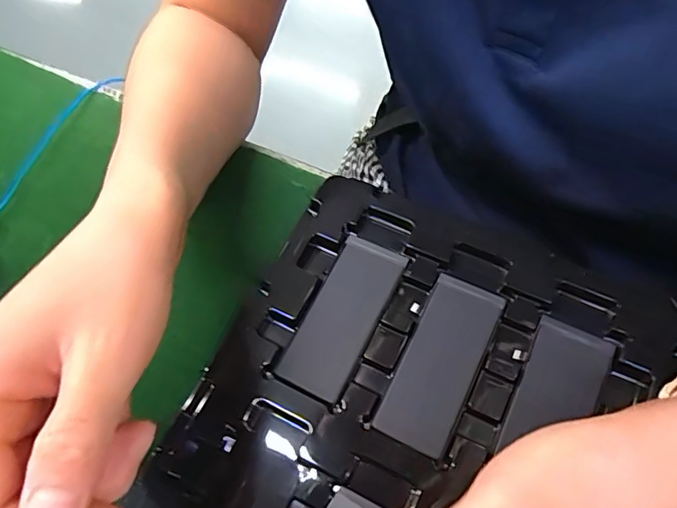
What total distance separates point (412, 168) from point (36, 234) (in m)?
0.279

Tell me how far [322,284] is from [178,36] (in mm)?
177

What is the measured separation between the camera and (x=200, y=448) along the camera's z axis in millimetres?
268

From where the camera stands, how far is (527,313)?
11.53 inches

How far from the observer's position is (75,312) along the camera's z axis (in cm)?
17.4

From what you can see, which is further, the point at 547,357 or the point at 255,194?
the point at 255,194

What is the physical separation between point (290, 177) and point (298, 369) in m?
0.131

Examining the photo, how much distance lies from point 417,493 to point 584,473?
0.358ft

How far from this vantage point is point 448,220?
0.407 m

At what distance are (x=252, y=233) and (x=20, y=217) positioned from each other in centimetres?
16.4

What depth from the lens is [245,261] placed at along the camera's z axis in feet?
1.079

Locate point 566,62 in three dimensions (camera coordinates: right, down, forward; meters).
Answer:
(0.104, -0.087, 0.247)

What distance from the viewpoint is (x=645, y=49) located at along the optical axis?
0.223m

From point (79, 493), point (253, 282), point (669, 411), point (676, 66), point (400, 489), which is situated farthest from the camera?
point (253, 282)

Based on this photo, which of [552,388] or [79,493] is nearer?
[79,493]

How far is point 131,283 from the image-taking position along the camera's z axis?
0.188 metres

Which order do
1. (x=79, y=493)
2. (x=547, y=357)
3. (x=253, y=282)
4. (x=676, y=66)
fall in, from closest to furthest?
(x=79, y=493) < (x=676, y=66) < (x=547, y=357) < (x=253, y=282)

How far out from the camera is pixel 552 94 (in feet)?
0.864

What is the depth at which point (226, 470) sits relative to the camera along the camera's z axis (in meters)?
0.268

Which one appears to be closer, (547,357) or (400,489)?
(400,489)

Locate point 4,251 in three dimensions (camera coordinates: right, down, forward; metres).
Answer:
(-0.223, -0.001, 0.354)

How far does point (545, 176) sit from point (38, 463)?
27.4 centimetres

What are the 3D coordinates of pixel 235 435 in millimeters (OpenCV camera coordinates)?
(-52, 92, 273)
